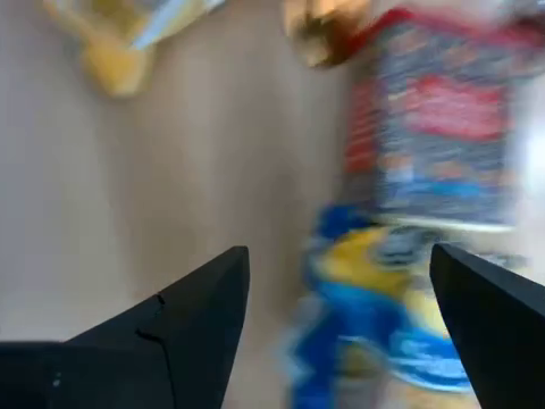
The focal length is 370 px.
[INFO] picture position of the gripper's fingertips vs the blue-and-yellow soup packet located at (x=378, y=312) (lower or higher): higher
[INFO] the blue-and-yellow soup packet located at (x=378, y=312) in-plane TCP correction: right by 0.5 inches and down by 1.1 inches
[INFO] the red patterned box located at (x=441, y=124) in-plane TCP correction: right by 1.5 inches and up by 1.3 inches
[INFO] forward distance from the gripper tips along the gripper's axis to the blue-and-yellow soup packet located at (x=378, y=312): 0.5 inches
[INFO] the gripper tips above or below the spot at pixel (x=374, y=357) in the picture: above
